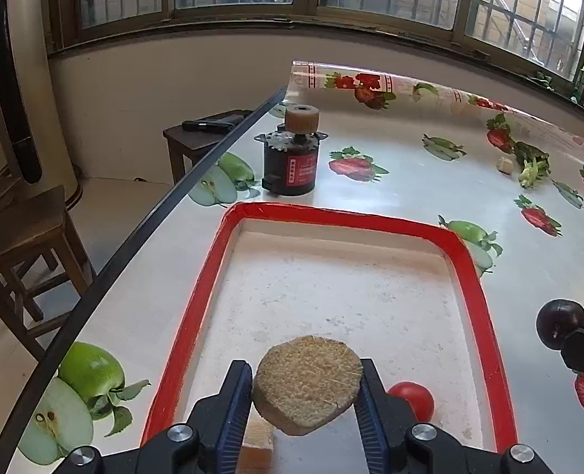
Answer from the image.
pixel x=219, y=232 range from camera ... 256 millimeters
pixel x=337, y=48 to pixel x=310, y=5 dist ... 257 millimeters
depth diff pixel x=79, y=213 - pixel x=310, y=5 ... 413 millimeters
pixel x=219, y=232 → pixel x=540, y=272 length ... 329 millimeters
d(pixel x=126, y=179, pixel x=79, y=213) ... 357 millimeters
